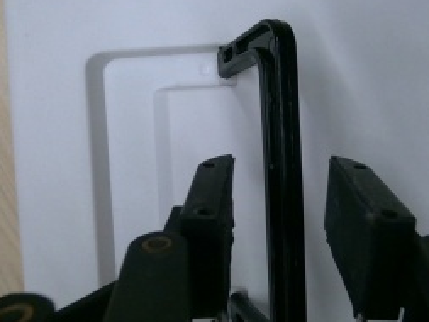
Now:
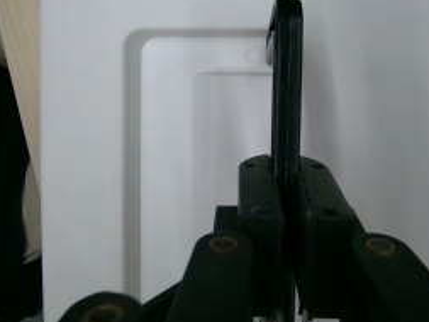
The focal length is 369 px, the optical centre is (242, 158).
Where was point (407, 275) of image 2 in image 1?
on the gripper
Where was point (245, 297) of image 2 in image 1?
on the gripper
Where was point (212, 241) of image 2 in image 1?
on the gripper
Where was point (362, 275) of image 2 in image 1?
on the gripper
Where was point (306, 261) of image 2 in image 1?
on the gripper
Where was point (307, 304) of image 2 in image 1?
on the gripper
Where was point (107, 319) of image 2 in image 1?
on the gripper
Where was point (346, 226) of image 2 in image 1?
on the gripper
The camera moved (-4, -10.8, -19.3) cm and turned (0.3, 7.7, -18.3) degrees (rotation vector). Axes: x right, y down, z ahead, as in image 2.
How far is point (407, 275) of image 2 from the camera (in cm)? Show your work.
Same point in image 1: it moves with the camera, so can't triangulate
Estimated depth ≈ 6.4 cm
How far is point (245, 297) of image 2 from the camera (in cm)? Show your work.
Same point in image 1: it moves with the camera, so can't triangulate
Estimated depth ≈ 5.9 cm
